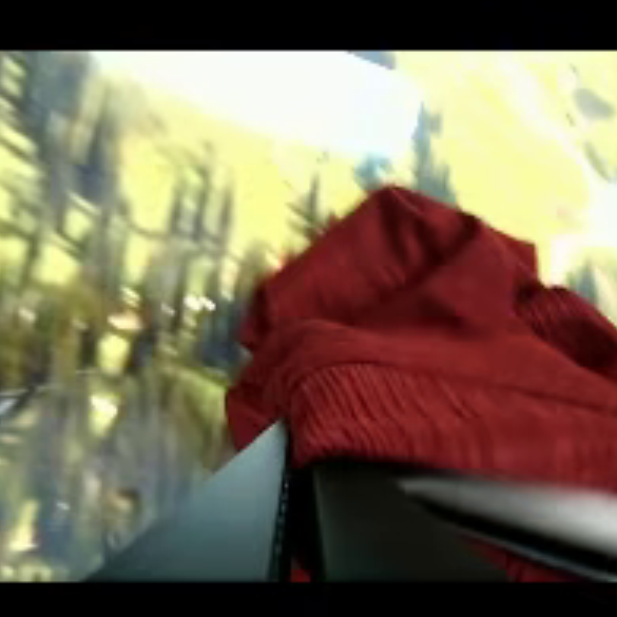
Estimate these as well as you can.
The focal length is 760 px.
From where the picture was taken, pixel (302, 109) is about 0.362 metres away.
Between pixel (419, 96) and pixel (30, 447), the one that lies farther from the camera is pixel (419, 96).
The image puts pixel (102, 245) at a depth of 0.323 metres.
The estimated depth of pixel (102, 213) from the camera is 0.323 metres.
From where the picture was taken, pixel (77, 112) is about 0.317 metres away.
